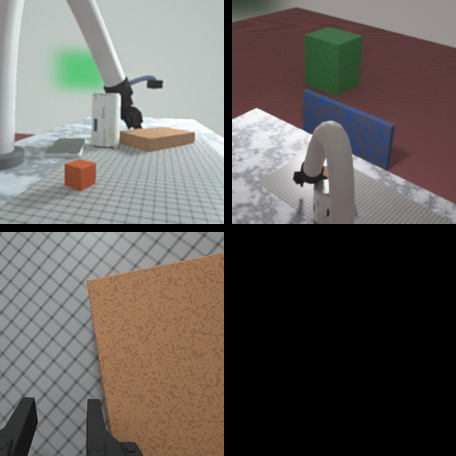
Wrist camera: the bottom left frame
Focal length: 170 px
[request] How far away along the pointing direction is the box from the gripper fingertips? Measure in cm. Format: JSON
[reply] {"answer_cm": 0.6}
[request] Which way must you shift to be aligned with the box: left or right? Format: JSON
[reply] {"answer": "right"}
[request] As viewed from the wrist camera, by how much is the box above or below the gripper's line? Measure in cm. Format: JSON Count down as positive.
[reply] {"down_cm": -4.0}
